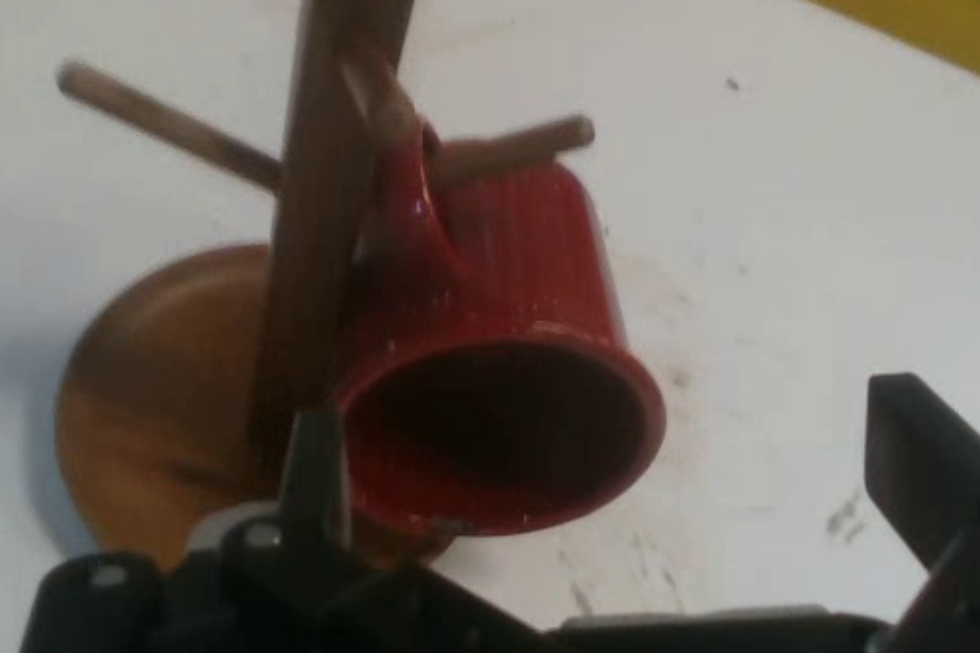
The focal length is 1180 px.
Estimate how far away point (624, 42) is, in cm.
63.1
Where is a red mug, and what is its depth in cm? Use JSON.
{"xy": [497, 401], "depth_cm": 42.1}
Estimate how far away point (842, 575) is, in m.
0.443
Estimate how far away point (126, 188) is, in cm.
50.9
